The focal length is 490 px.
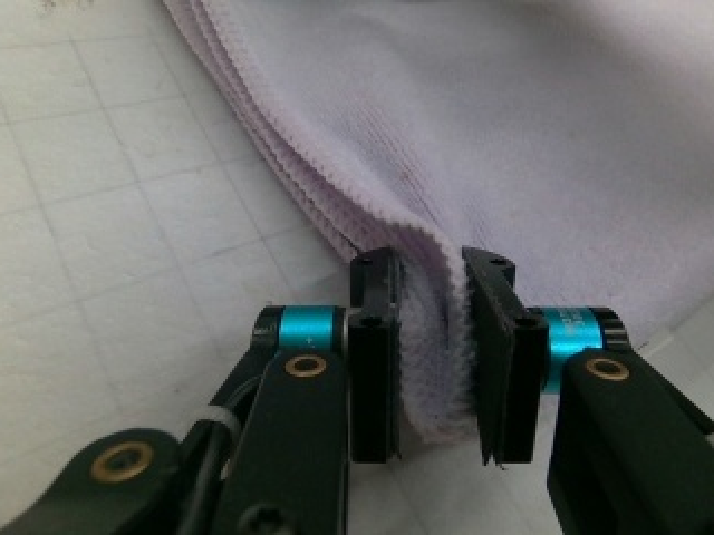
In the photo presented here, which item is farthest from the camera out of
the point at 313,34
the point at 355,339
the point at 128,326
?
the point at 313,34

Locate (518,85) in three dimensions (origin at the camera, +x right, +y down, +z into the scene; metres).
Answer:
(0.058, -0.065, 0.169)

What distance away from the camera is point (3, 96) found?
115mm

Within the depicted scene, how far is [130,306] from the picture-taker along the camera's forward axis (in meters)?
0.099

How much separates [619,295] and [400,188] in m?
0.066

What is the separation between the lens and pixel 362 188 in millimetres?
99

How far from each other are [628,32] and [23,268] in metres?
0.240

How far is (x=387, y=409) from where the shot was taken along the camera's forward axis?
73mm

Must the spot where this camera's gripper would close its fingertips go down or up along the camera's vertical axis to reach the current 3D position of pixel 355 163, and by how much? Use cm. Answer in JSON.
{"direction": "up", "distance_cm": 3.1}

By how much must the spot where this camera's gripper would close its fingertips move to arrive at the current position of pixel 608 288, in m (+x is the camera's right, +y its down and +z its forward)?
(0.051, -0.002, 0.012)

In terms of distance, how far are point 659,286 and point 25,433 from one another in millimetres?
150

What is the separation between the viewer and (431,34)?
16.7 centimetres

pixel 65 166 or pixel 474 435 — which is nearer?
pixel 474 435

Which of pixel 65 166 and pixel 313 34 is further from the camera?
pixel 313 34

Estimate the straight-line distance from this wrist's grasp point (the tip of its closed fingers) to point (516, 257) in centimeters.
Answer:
2.8

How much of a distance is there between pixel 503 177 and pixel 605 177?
0.045m

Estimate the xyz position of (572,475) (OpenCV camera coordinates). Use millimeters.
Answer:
(31, 30, 67)

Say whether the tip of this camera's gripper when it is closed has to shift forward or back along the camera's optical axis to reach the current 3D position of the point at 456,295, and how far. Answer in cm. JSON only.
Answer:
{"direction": "back", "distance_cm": 2.4}

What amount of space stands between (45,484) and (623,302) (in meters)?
0.130

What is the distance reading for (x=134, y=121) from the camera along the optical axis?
0.399 feet

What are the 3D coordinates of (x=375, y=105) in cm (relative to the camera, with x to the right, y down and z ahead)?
(0.5, -4.3, 12.9)

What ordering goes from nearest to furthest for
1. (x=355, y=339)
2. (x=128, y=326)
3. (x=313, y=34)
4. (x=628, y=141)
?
(x=355, y=339)
(x=128, y=326)
(x=313, y=34)
(x=628, y=141)

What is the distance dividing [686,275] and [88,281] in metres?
0.157

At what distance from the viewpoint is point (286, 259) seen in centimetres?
11.4

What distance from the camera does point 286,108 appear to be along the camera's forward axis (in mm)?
109

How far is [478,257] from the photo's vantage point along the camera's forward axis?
0.302 feet
